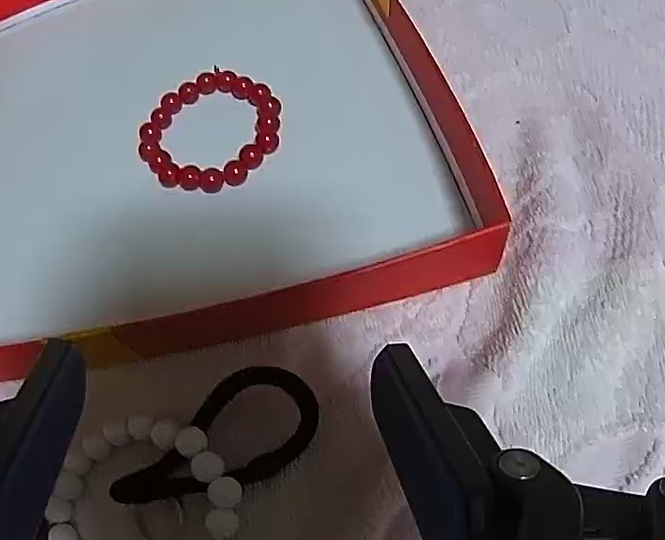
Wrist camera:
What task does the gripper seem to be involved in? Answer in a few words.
Handling bracelets around a box
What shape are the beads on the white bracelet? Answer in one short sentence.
The beads are round.
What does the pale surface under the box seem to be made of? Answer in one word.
Fabric
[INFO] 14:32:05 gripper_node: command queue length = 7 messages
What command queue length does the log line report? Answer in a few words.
7 messages
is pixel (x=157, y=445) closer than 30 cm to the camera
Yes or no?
yes
